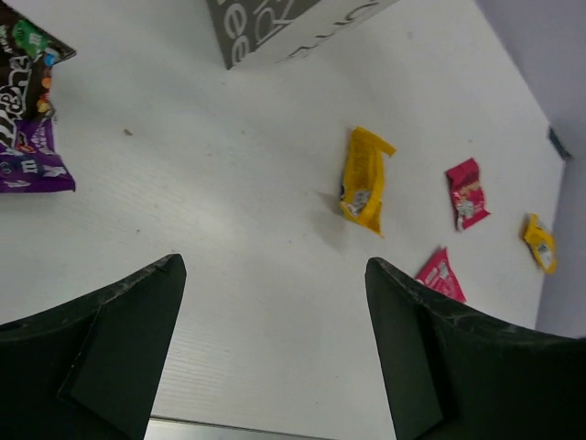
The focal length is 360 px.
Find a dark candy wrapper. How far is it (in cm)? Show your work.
Position in the image: (23, 110)
Edge pixels: (37, 27), (37, 192)
Apparent size = 192 − 27 = 165 px
True size ≈ 10.4 cm
Depth = focal length × true size ÷ apparent size = 360 × 10.4 ÷ 165 = 22.7 cm
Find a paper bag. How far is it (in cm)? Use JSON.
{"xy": [284, 27], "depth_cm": 26.8}
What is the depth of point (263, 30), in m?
0.287
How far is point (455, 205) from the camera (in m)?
0.558
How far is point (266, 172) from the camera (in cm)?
36.6
